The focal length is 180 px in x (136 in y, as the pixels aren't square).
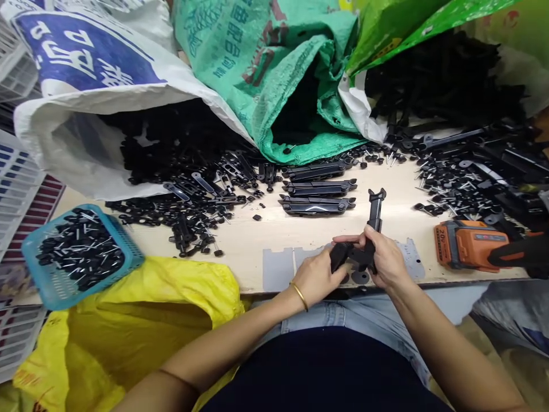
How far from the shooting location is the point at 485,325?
1.788 ft

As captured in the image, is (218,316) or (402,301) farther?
(218,316)

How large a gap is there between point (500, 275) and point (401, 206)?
0.236 meters

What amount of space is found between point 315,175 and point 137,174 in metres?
0.476

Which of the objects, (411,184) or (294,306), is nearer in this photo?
(294,306)

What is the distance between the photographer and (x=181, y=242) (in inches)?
17.47

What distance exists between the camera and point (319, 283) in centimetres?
23.9

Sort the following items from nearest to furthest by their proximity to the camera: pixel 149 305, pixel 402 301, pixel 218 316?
1. pixel 402 301
2. pixel 218 316
3. pixel 149 305

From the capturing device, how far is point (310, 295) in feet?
0.764

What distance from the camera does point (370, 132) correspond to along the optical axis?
15.23 inches

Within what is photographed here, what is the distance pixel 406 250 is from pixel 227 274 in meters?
0.371

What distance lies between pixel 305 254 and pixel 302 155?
303 mm

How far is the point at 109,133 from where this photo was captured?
0.620 meters

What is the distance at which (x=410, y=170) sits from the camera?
37.2cm

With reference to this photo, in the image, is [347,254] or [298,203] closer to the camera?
[347,254]

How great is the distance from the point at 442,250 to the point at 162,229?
24.28 inches

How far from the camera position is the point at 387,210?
14.17 inches

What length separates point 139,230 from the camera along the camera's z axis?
1.680ft

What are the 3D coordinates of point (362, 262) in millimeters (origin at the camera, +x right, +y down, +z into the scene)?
(129, 107, 239)

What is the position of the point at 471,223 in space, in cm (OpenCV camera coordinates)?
(34.7, 4.0, 25.7)

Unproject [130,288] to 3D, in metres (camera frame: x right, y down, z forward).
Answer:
(-0.300, 0.234, 0.445)

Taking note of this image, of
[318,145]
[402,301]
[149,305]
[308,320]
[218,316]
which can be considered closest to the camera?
[402,301]

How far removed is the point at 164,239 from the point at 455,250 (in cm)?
60.6
